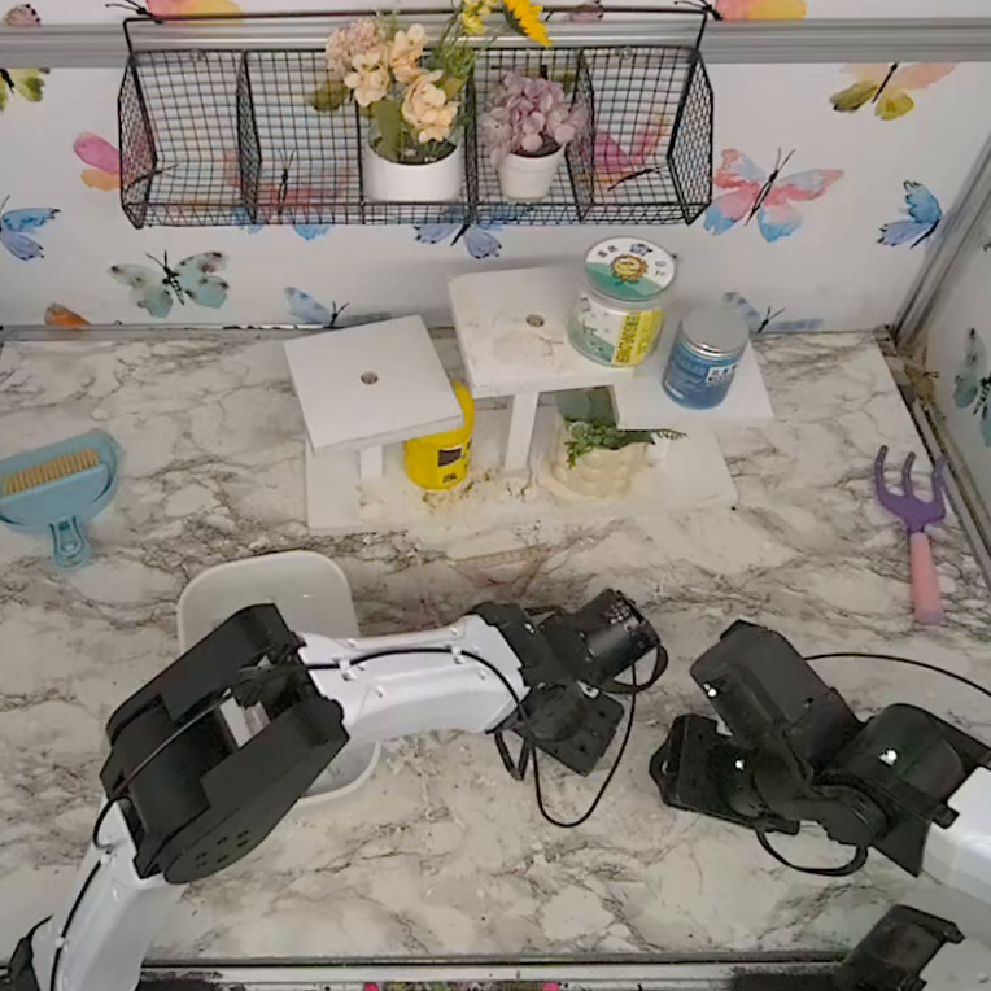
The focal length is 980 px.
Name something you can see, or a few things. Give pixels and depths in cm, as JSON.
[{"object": "purple flower pot plant", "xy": [528, 122], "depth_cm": 91.2}, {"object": "purple pink garden fork", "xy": [917, 515], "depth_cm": 106.3}, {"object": "shell planter with greenery", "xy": [594, 457], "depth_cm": 99.9}, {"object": "white tiered display stand", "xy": [488, 398], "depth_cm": 88.5}, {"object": "teal dustpan brush", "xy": [38, 490], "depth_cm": 105.9}, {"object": "green lid jar", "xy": [619, 314], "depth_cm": 83.9}]
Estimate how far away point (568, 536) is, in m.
1.051
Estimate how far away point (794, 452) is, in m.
1.124
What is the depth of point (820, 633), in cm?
97.9
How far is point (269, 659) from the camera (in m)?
0.551
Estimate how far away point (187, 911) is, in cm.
81.6
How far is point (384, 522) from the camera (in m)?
1.047
